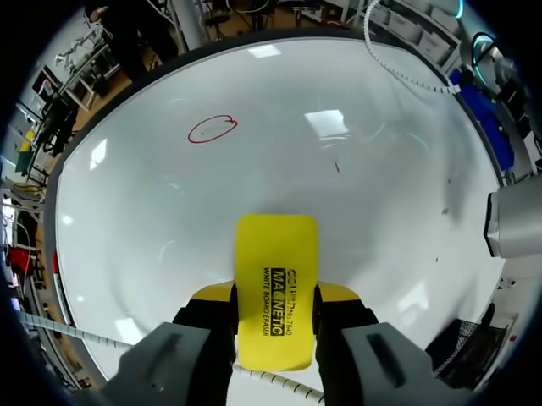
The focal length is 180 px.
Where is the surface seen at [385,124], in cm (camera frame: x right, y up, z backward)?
(12.1, 9.0, -15.2)

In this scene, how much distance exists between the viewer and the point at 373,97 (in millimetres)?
162

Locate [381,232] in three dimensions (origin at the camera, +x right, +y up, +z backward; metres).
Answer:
(0.088, -0.021, -0.128)

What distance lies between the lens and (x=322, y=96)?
0.520 feet

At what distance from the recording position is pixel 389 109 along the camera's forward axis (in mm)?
159

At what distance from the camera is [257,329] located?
83 millimetres

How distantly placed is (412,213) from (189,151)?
8.43 inches

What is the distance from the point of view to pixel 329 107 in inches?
6.10

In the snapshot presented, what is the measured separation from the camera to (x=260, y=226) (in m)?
0.100

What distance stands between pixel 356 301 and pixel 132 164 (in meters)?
0.226

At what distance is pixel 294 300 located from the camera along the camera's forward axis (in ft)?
0.289

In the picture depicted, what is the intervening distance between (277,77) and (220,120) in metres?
0.087

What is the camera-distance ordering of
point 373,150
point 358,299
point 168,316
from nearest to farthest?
point 358,299 → point 168,316 → point 373,150

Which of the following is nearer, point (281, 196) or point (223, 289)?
point (223, 289)

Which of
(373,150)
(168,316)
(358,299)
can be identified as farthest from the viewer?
(373,150)

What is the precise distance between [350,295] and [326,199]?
7.6 centimetres

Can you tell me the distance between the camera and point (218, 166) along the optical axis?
0.461 ft

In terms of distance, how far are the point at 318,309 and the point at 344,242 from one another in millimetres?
64

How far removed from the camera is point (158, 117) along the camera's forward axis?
15.6 centimetres

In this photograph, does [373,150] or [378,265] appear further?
[373,150]

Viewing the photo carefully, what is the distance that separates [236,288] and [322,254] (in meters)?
0.066

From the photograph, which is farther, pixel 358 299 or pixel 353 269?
pixel 353 269

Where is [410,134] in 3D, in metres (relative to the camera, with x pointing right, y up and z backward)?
(0.158, 0.085, -0.151)
